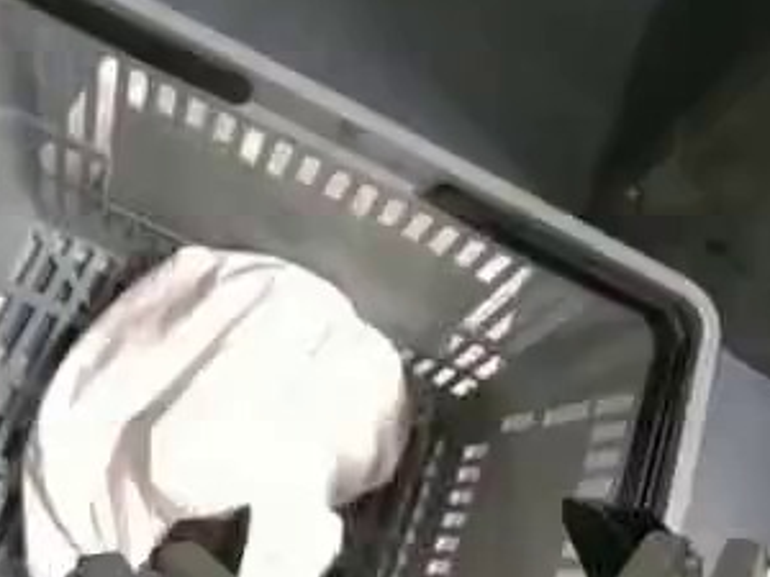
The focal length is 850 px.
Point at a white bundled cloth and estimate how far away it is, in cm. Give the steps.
Pixel: (224, 424)
Edges: (31, 432), (408, 415)
Size in the image = √((408 − 31)² + (432 − 415)²) = 377 px
True size ≈ 25.0 cm
Depth = focal length × true size / size in the image = 850 × 25.0 / 377 = 56.4 cm
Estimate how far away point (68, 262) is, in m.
0.612
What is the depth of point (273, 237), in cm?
55.2
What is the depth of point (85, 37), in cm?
44.7
